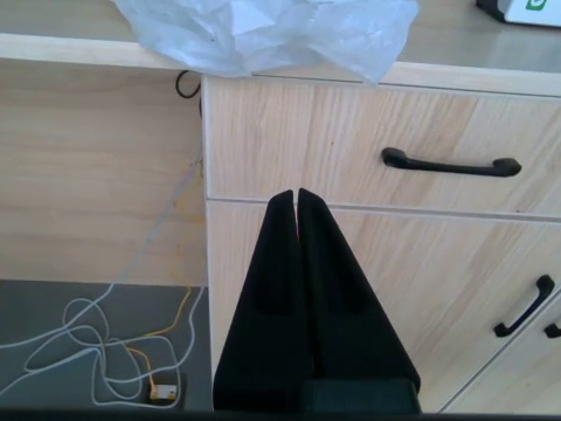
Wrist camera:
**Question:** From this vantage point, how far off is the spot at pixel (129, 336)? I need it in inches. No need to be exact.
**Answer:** 42 in

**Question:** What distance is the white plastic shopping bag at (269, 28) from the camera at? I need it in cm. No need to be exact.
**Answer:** 20 cm

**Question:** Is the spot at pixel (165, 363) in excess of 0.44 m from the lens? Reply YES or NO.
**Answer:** YES

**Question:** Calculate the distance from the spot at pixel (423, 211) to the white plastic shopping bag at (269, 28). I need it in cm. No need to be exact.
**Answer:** 27 cm

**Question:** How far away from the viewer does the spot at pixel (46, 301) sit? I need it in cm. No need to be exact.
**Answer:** 112 cm

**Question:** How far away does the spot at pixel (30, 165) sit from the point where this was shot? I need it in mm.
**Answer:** 909 mm

